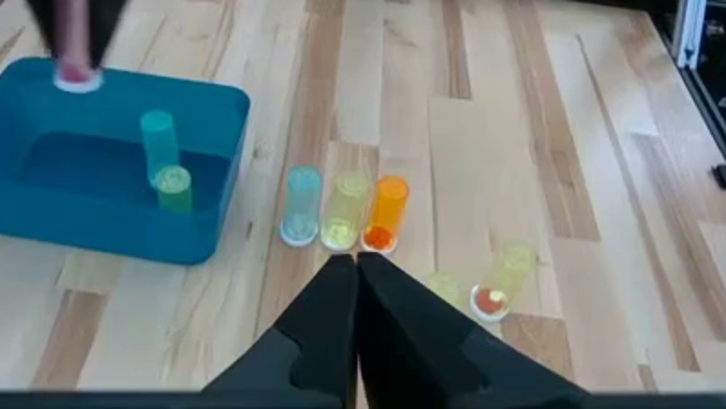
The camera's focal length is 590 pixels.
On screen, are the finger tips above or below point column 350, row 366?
The finger tips appear above point column 350, row 366 in the photo.
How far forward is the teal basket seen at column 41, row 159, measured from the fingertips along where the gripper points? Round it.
Approx. 34 cm.
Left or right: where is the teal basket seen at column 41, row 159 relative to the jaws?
I'd say left.
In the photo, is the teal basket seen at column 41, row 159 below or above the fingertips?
In the photo, the teal basket seen at column 41, row 159 is above the fingertips.
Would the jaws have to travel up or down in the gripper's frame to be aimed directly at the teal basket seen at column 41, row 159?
It's down in the gripper's frame.
